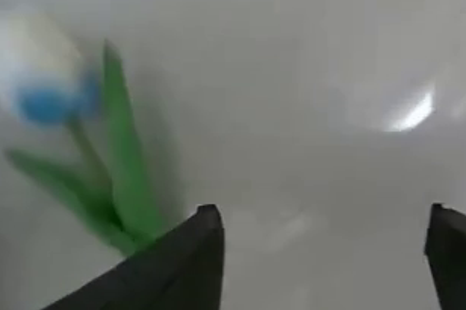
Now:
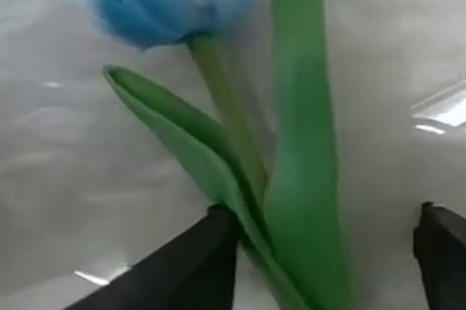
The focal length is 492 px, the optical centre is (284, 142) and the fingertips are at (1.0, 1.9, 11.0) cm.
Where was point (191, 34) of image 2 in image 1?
[70, 119]
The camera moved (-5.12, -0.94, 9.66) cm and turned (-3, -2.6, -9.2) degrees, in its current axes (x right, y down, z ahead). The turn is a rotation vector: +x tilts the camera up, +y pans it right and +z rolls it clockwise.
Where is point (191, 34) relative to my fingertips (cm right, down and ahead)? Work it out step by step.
In image 1: (70, 119)
Lens distortion: small
Without the rotation = (70, 119) rotated by (3, 2.6, 9.2) degrees = (103, 62)
Parallax in x = 103 - 191 = -88 px
Pixels from centre = 103 - 284 = -181 px
Depth = (focal length * move right - pixels from centre * move ahead) / parallax = (492 * (-5.12) - (-181) * 9.66) / (-88) = (-2519.04 - (-1748.46)) / (-88) = -770.58 / (-88) = 8.8 cm
Right of the camera = (x - centre x) * depth / focal length = (191 - 284) * 8.8 / 492 = -1.7 cm
Down from the camera = (y - centre y) * depth / focal length = (34 - 142) * 8.8 / 492 = -1.9 cm
From the fingertips = (right, down, depth) - fingertips = (-1.7, -1.9, 8.8) - (1.0, 1.9, 11.0) = (-2.7, -3.8, -2.2) cm
If I closed now, would that point be between the fingertips? no
